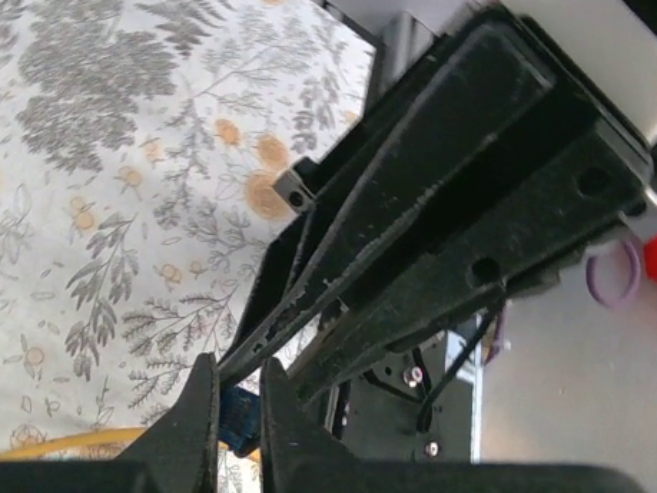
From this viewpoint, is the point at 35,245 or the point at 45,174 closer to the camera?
the point at 35,245

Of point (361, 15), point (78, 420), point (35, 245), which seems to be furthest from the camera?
point (361, 15)

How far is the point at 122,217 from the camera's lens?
374 millimetres

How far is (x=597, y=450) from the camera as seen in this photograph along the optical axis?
575 mm

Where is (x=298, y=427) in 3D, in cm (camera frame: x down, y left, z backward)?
(2.9, 0.5, -9.6)

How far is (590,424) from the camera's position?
583mm

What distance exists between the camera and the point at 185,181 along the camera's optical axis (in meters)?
0.415

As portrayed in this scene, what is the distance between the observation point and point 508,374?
539 millimetres

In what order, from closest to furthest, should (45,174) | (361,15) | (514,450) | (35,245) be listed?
(35,245) → (45,174) → (514,450) → (361,15)

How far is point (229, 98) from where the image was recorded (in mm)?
471

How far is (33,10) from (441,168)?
0.350 meters

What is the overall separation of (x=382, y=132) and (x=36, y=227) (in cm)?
24.0

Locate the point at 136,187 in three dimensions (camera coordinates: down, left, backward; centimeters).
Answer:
(-3.9, 12.5, -39.0)

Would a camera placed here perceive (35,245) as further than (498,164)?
Yes

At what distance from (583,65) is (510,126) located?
0.074ft

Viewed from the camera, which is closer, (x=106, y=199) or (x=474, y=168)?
(x=474, y=168)

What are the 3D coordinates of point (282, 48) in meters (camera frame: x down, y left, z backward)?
(-0.168, 0.041, -0.532)

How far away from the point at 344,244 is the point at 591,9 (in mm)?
82

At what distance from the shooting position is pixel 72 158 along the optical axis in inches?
14.52

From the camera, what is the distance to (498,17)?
159 millimetres

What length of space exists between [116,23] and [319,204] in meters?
0.314

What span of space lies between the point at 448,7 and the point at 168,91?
0.359m

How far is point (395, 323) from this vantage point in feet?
0.529
